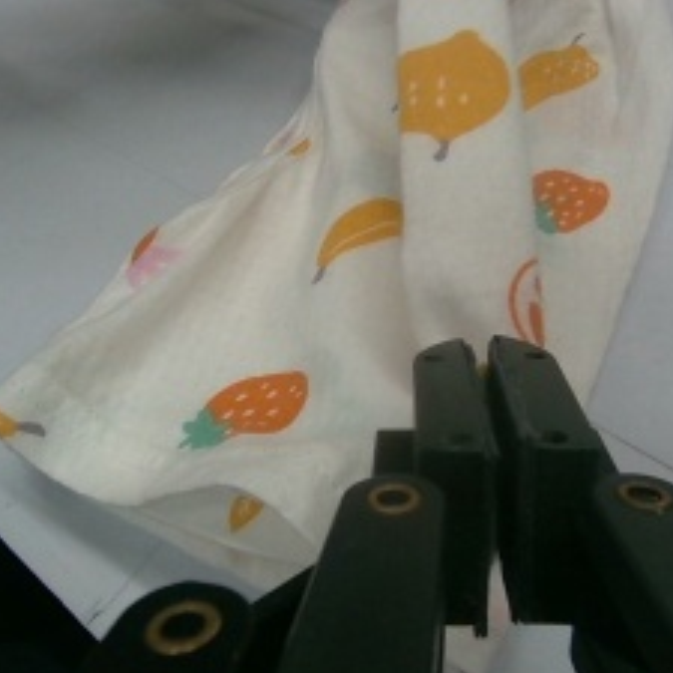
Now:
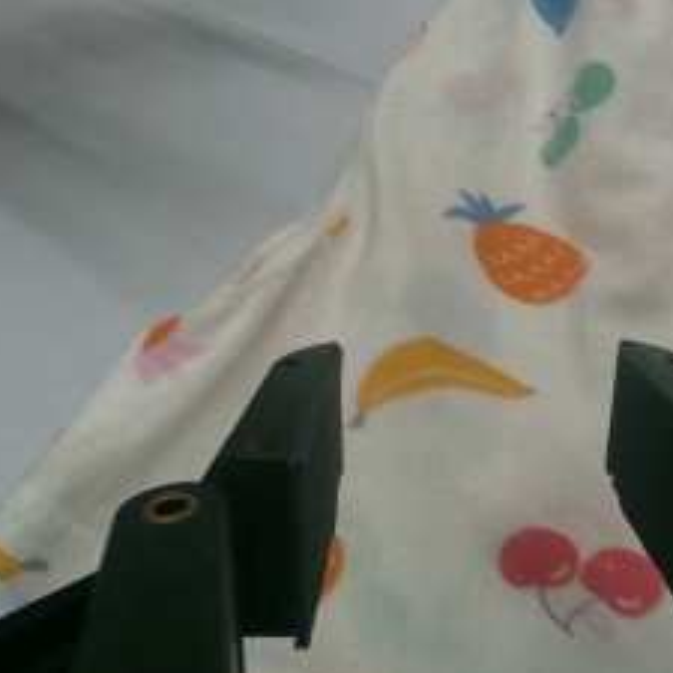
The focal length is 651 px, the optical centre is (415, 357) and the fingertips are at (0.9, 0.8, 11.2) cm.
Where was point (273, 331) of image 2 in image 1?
[247, 237]
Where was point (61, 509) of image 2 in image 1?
[53, 380]
